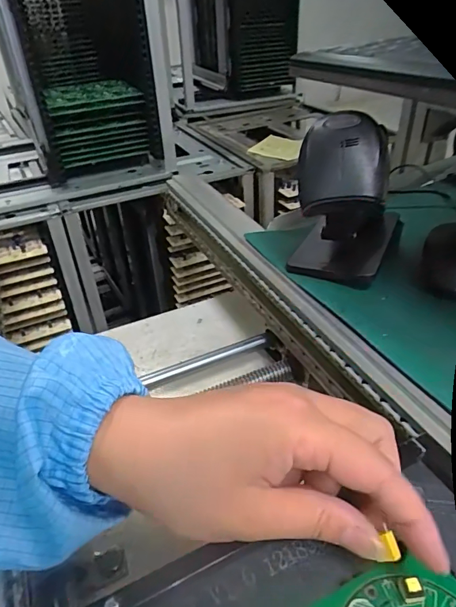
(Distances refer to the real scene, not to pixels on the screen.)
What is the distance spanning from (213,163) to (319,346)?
534mm

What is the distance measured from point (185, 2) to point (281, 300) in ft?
4.116

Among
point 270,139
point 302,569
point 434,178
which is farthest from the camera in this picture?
point 270,139

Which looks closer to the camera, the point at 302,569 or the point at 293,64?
the point at 302,569

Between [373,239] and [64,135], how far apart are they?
1.674 feet

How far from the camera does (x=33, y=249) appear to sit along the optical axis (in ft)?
2.119

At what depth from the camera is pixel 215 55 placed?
51.85 inches

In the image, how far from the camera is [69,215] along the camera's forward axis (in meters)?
0.657

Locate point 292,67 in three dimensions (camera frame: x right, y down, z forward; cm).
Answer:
(6.0, -21.8, 40.9)

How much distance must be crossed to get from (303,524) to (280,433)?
4.3cm

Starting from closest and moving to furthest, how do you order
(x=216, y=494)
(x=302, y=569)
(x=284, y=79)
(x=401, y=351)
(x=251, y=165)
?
(x=216, y=494)
(x=302, y=569)
(x=401, y=351)
(x=251, y=165)
(x=284, y=79)

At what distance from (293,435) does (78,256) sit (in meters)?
0.613

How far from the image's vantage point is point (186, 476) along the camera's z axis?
0.189 meters

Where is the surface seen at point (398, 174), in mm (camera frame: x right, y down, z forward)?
(216, -164, 562)

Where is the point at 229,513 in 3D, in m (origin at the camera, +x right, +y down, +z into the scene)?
(0.001, 0.086, 0.182)

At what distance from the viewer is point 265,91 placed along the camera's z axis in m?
1.147

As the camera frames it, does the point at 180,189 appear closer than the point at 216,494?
No

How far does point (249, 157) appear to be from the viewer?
2.639ft

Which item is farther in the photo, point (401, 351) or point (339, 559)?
point (401, 351)

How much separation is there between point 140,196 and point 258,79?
0.620 m

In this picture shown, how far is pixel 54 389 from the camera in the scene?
19.2 centimetres

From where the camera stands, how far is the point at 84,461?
191 millimetres

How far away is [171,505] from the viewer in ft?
0.619
